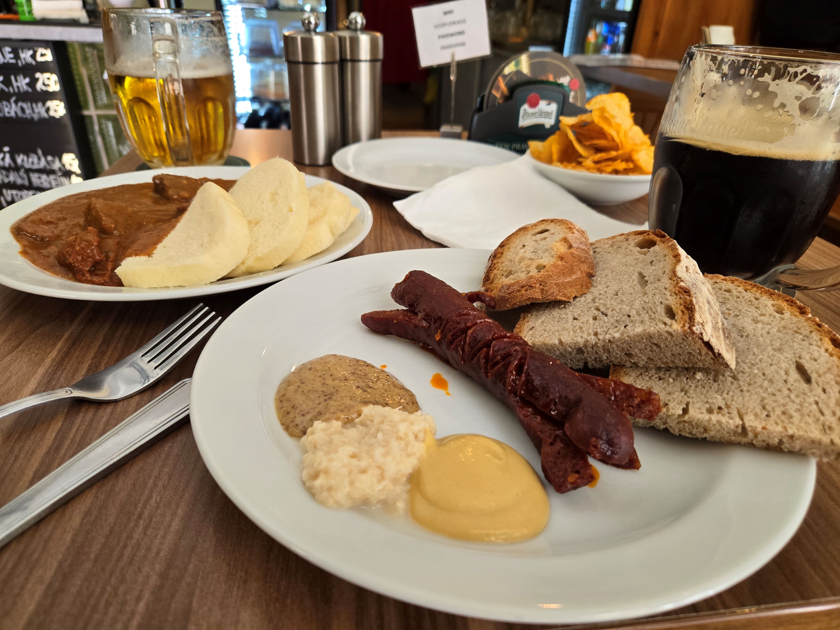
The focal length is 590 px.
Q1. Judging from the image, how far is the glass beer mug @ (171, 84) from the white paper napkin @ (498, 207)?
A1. about 26.7 cm

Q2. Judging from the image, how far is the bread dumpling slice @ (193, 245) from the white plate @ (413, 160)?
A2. about 30.7 cm

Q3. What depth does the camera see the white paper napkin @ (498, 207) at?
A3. about 47.1 cm

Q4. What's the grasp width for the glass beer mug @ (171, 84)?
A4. about 9.6 cm

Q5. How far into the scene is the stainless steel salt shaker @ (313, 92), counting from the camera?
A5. about 53.8 cm

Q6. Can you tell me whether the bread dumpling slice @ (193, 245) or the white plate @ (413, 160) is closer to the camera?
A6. the bread dumpling slice

